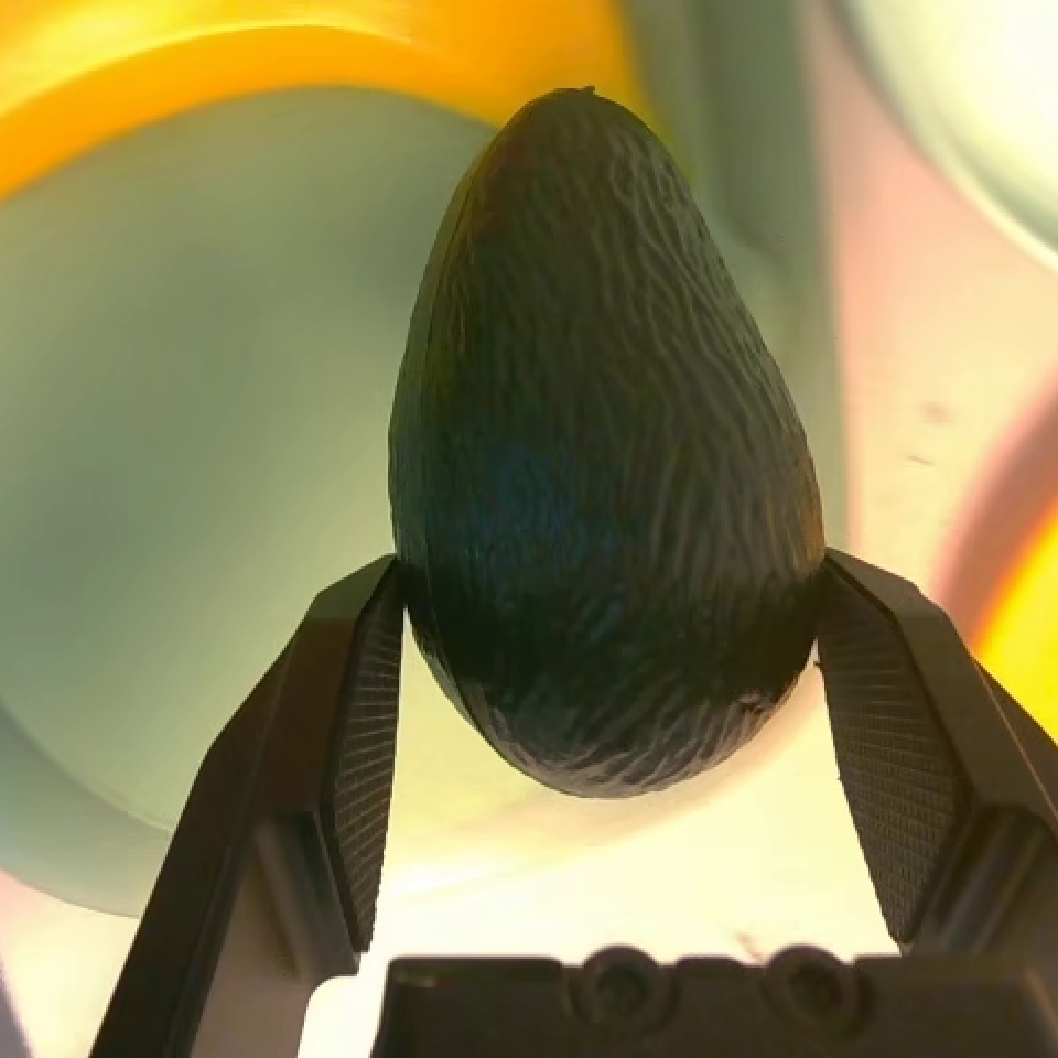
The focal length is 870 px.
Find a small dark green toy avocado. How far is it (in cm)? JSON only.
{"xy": [607, 501], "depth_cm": 10.1}
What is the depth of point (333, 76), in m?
0.161
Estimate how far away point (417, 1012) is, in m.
0.066
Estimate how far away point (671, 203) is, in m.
0.113
